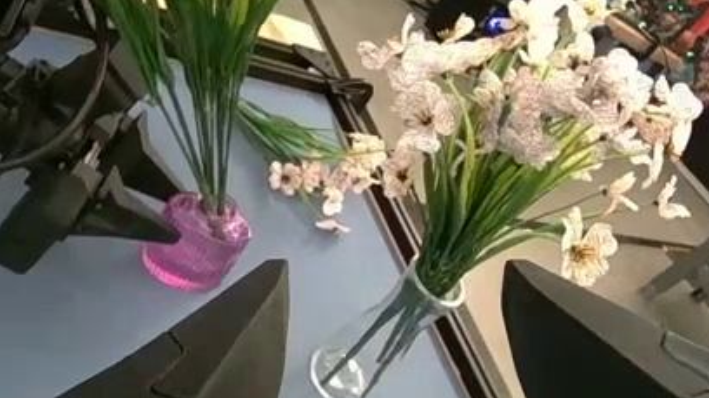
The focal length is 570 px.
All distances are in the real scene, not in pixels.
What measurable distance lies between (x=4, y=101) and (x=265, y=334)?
0.330 metres

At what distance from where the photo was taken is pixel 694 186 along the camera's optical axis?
4517mm

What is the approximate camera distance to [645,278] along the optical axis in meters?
2.937

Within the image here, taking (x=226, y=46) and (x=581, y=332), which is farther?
(x=226, y=46)

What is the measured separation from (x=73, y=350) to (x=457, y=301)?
262 millimetres

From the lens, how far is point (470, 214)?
0.326 metres

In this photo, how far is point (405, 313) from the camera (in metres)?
0.404

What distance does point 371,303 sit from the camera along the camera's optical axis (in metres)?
0.557

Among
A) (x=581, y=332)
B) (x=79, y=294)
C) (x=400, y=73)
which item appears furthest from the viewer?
(x=79, y=294)

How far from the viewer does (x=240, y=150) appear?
2.004 feet

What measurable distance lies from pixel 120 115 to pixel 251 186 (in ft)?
0.616

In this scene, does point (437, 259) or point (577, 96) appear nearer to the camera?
point (577, 96)

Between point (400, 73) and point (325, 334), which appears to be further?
point (325, 334)

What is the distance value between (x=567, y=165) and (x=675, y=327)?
2.860 metres

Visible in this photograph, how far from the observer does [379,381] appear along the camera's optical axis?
0.496 m

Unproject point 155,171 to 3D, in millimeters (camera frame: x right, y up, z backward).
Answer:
(-152, 22, -432)

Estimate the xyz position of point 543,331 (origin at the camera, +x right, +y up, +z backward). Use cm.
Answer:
(3.0, -2.1, -9.0)

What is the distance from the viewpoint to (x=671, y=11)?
3.335 metres

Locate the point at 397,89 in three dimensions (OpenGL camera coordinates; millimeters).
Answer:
(20, 50, -257)

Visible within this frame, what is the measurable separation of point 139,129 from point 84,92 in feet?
0.248

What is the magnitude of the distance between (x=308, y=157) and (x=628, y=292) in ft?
8.486

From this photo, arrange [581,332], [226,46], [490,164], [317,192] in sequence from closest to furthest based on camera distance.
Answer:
[581,332] < [490,164] < [226,46] < [317,192]

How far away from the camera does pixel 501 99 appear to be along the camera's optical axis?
0.925 feet
